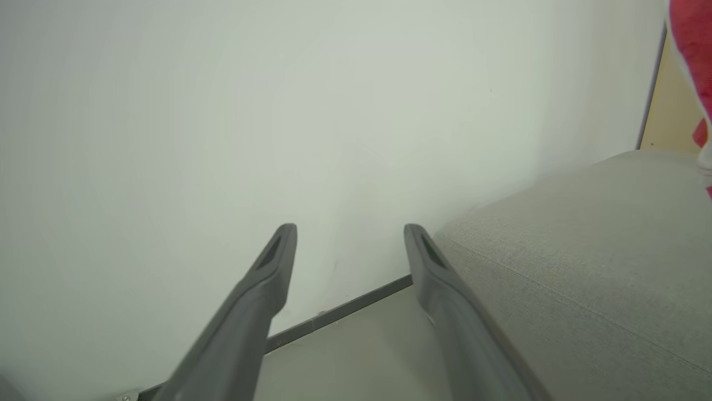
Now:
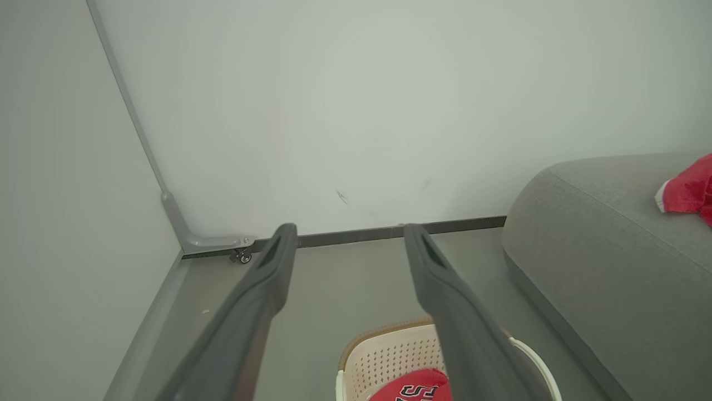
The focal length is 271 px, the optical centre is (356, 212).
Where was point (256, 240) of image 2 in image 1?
[140, 393]
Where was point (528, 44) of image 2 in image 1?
[391, 120]
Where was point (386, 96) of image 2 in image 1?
[267, 190]
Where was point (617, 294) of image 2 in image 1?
[540, 357]
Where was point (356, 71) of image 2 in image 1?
[225, 171]
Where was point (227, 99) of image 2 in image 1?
[61, 234]
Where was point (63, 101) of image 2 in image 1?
out of view
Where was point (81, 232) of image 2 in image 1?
out of view
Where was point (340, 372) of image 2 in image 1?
out of view
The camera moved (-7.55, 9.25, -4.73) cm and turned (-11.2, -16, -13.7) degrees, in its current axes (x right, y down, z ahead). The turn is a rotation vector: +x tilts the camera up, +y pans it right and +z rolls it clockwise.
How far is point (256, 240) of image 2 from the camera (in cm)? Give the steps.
In image 1: (140, 393)
Lens distortion: too large to triangulate
Depth ~ 85.9 cm
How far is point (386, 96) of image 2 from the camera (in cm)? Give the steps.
In image 1: (267, 190)
Lens distortion: small
With the camera's turn undone = (267, 190) rotated by (11.2, 16, 13.7) degrees = (357, 126)
Disparity in y = 126 - 96 = 30 px
Pixels from centre = 126 - 212 = -86 px
Depth = (focal length * move down - pixels from centre * move ahead) / disparity = (271 * 9.25 - (-86) * (-4.73)) / 30 = (2506.75 - 406.78) / 30 = 2099.97 / 30 = 70.0 cm
